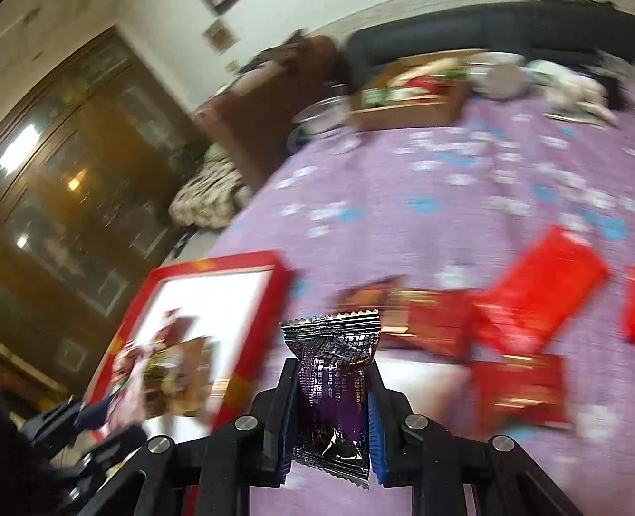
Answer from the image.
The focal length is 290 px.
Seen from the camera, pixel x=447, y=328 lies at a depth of 159 mm.
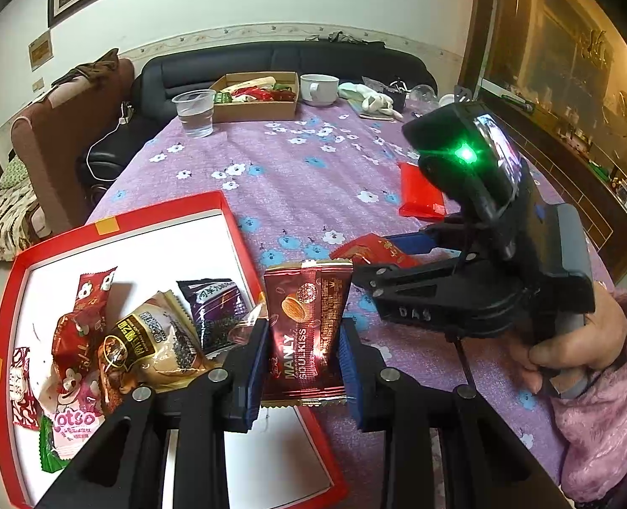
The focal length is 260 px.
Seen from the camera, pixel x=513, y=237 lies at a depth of 81 mm.
